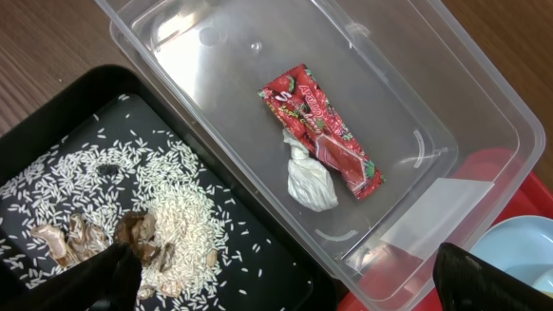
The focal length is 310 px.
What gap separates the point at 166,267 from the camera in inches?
10.27

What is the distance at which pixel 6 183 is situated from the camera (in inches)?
10.08

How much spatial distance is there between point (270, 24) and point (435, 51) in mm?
156

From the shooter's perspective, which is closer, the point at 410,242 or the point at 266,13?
the point at 410,242

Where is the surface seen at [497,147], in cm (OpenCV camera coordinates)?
(18.6, -0.6, 25.0)

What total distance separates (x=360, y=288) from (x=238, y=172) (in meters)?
0.139

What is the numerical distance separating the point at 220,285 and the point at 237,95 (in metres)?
0.170

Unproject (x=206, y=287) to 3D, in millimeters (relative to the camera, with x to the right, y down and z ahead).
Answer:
(-59, 113, 267)

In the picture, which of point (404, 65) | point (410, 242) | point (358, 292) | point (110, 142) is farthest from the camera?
point (404, 65)

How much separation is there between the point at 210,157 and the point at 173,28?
0.421 ft

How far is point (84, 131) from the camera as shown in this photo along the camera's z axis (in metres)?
0.268

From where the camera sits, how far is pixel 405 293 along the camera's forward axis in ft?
0.627

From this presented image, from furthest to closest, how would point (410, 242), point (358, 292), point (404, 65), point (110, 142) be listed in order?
point (404, 65) → point (110, 142) → point (410, 242) → point (358, 292)

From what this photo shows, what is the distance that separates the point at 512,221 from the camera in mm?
304

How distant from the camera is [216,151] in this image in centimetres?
27.4

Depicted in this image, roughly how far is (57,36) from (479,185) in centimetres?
37.4

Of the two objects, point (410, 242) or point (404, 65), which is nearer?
point (410, 242)

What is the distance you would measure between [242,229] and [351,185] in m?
0.105

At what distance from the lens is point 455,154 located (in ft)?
1.005

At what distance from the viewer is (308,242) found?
0.247 m

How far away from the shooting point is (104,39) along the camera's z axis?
28.1 centimetres

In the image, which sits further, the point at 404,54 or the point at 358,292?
the point at 404,54

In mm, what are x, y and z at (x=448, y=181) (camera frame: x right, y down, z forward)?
(155, 23, 272)
